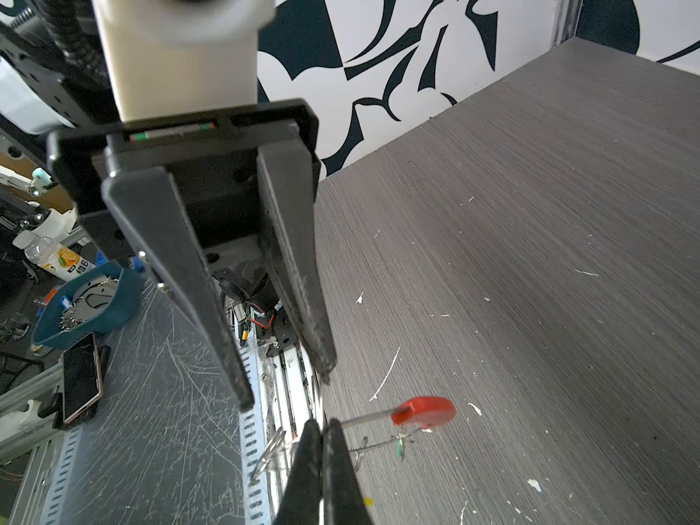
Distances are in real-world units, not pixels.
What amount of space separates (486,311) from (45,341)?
86.4cm

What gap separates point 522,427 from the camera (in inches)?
12.97

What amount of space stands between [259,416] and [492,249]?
409mm

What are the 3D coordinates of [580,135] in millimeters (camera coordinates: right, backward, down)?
(369, -520, -193)

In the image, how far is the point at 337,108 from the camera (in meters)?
0.660

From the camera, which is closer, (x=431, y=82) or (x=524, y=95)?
(x=524, y=95)

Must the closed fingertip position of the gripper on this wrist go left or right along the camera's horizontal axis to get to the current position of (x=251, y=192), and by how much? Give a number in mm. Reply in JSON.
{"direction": "left", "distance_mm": 34}

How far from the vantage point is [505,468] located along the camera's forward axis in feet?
1.030

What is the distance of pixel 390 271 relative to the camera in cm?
48.7

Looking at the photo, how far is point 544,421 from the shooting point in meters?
0.327

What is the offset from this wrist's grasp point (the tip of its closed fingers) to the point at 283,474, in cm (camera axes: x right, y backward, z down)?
(-7.5, -27.0, 20.0)

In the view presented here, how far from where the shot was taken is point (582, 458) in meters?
0.304

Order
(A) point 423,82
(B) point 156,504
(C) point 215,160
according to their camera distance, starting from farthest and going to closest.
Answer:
(A) point 423,82
(B) point 156,504
(C) point 215,160

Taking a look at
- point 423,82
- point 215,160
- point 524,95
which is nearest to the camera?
point 215,160

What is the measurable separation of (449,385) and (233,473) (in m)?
0.305

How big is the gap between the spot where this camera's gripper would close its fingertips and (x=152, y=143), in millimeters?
112

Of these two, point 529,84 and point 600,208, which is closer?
point 600,208

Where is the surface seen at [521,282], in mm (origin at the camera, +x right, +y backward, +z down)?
(224, -414, 25)

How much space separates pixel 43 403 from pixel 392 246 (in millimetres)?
754

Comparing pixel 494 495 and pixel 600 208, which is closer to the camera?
pixel 494 495

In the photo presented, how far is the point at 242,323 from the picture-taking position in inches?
19.54

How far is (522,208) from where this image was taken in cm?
47.8

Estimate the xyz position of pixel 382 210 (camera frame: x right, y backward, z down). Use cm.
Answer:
(5.6, -56.6, -9.2)

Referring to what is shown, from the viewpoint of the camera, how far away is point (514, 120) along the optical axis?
0.586 meters

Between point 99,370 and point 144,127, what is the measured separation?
645 millimetres

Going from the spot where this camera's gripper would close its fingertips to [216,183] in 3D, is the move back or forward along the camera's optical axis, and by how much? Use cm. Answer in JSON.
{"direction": "forward", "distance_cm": 2.0}

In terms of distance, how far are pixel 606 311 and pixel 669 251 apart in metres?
0.104
